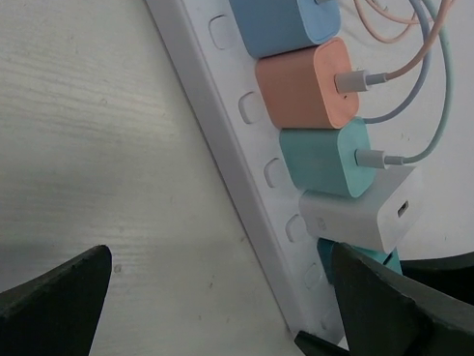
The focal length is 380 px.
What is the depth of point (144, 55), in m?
0.194
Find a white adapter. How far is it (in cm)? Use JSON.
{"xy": [374, 222], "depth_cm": 20.0}
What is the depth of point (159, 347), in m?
0.221
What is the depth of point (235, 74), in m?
0.193
